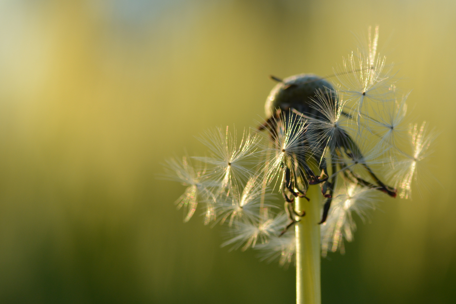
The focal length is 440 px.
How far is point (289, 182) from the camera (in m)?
0.064
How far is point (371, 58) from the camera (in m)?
0.071
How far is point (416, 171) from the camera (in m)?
0.076
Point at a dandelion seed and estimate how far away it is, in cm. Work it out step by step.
Position in the image: (365, 75)
Edge pixels: (357, 120), (376, 26)
Size in the image = √((376 - 357)² + (120 - 26)²) = 96 px
Real size ≈ 1.5 cm
Distance = focal length × real size / size in the image = 440 × 1.5 / 96 = 6.9 cm
